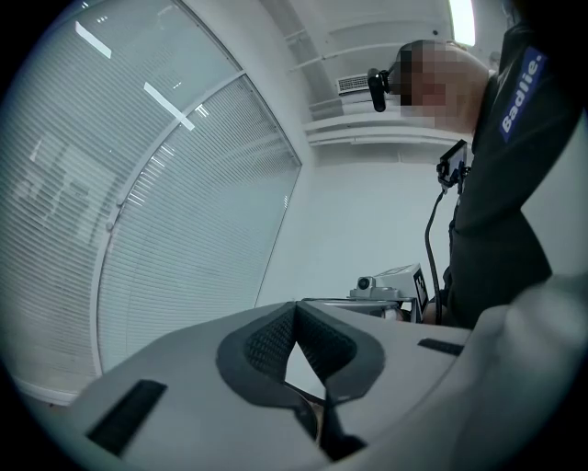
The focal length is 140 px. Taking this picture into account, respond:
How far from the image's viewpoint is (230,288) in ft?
3.068

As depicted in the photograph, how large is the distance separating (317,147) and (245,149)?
3.908 ft

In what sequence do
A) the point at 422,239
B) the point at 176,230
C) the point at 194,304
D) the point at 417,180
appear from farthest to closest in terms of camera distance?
the point at 417,180, the point at 422,239, the point at 194,304, the point at 176,230

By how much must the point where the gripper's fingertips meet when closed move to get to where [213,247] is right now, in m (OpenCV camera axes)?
(-0.516, 0.030, 0.695)

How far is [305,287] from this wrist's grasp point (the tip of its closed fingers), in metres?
1.157

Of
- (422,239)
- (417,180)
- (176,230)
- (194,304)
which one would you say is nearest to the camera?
(176,230)

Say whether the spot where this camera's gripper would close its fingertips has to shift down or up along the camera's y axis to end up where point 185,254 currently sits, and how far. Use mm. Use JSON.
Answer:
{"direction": "down", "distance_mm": 55}

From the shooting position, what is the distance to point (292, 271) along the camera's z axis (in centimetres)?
120.2

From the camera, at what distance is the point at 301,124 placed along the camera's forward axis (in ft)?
4.517

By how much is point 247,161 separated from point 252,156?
0.064 metres

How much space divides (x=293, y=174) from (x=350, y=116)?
0.864 meters

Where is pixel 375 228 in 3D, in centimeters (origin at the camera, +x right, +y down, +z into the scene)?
(73.1, -5.6, 114.1)

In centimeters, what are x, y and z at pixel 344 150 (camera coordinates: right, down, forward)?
(66.4, -112.0, 161.4)

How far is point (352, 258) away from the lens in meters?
1.128

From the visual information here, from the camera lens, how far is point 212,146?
0.689 metres

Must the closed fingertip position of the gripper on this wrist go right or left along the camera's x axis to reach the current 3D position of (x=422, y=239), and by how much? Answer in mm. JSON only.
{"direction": "right", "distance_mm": 1089}

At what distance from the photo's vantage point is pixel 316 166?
1.684 meters

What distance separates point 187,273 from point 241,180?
0.698 m

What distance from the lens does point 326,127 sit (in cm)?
138.2

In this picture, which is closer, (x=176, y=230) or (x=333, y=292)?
(x=176, y=230)

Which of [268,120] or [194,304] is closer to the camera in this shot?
[194,304]

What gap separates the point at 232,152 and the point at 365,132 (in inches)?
51.61

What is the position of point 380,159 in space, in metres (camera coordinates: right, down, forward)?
(1.023, -0.887, 1.361)

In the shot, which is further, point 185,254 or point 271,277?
point 271,277

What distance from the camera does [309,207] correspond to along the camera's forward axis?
4.884ft

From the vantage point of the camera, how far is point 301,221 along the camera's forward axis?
1.397 meters

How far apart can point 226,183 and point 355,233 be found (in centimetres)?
111.2
